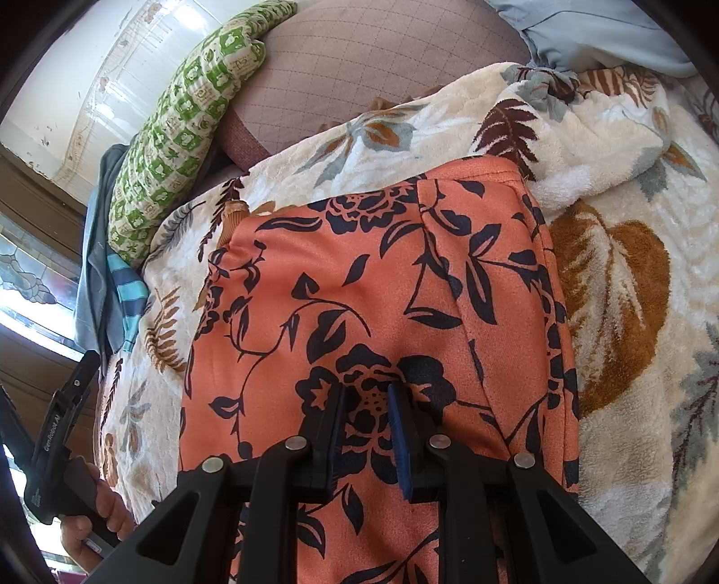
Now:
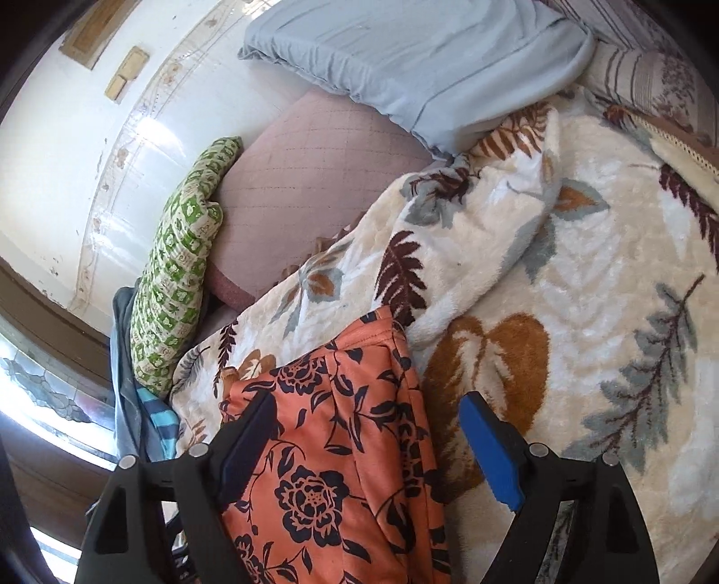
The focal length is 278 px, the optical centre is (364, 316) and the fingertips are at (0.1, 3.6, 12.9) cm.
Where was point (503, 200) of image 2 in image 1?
[621, 122]
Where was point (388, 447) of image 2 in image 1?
[537, 317]
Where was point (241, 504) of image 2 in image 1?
[224, 404]
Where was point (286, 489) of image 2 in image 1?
[323, 384]
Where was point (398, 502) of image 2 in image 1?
[541, 416]
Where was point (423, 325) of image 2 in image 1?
[553, 187]
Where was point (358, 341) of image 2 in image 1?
[468, 176]
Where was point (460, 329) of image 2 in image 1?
[586, 211]
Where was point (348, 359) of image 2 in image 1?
[463, 190]
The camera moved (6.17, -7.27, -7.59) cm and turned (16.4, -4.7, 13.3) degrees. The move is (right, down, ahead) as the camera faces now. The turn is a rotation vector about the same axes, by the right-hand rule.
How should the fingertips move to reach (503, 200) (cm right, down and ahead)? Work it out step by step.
In image 1: (621, 122)
Lens distortion: too large to triangulate
Estimated depth ≈ 22.1 cm
Right of the camera ≈ 13.1 cm
Down from the camera ≈ -11.0 cm
Offset = (right, down, depth) − fingertips = (13.1, -11.0, 22.1) − (0.1, 3.6, 12.9) = (13.0, -14.6, 9.2) cm
Would the fingertips close on that exact spot? no
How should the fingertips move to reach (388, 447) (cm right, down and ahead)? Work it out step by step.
In image 1: (537, 317)
Lens distortion: too large to triangulate
Estimated depth ≈ 16.2 cm
Right of the camera ≈ 1.5 cm
Down from the camera ≈ 8.3 cm
Offset = (right, down, depth) − fingertips = (1.5, 8.3, 16.2) − (0.1, 3.6, 12.9) = (1.4, 4.7, 3.3) cm
Would the fingertips close on that exact spot? no
